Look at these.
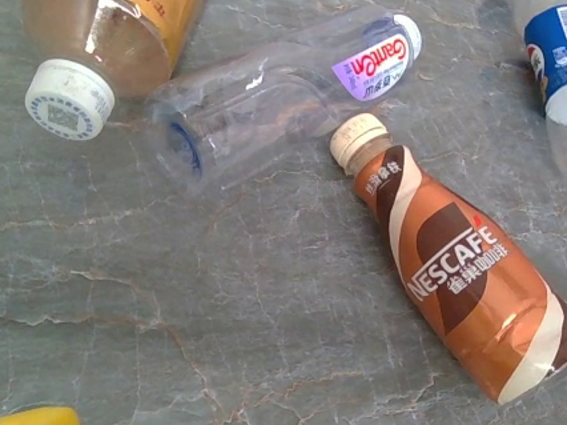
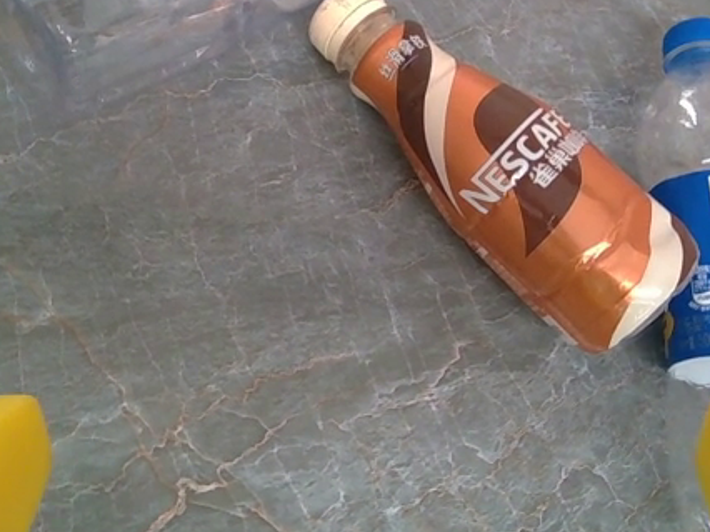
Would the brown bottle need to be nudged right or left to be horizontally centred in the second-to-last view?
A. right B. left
B
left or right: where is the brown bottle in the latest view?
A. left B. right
B
